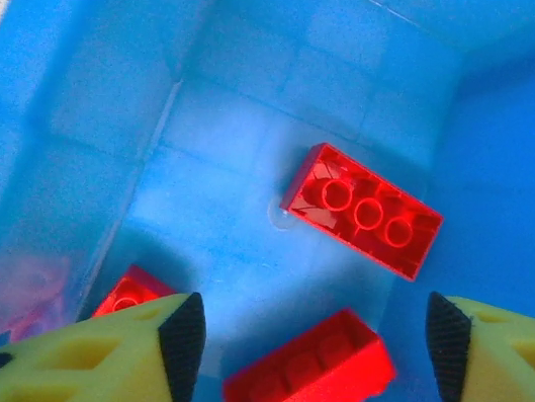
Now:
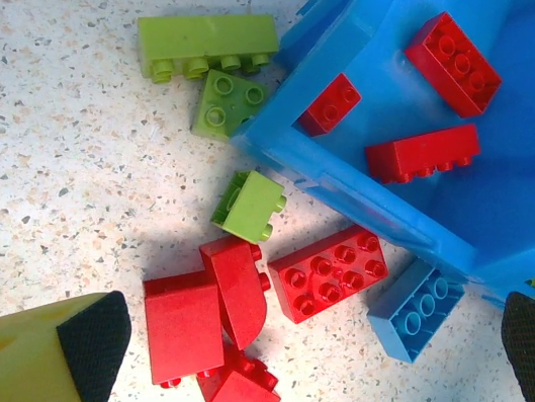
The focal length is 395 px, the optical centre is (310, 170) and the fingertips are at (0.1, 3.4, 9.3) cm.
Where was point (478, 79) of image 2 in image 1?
[405, 228]
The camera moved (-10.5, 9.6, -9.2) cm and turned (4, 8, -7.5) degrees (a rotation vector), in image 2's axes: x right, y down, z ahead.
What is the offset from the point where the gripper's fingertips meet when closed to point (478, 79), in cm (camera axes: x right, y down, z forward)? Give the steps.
Match in image 1: (405, 228)
Lens distortion: small
With the camera's turn undone = (405, 228) rotated by (-4, -8, 7.5) degrees = (339, 263)
Disparity in y = 263 - 79 = 184 px
Pixels from centre = 263 - 170 = 93 px
Depth = (focal length × move down - pixels from centre × move ahead) / disparity = (395 × 9.6 - 93 × (-9.2)) / 184 = (3792 - (-855.6)) / 184 = 4647.6 / 184 = 25.3 cm
Right of the camera ≈ 10.9 cm
Down from the camera ≈ -5.9 cm
Offset = (right, down, depth) - fingertips = (10.9, -5.9, 25.3) - (0.1, 3.4, 9.3) = (10.8, -9.3, 16.0) cm
Between the fingers? no
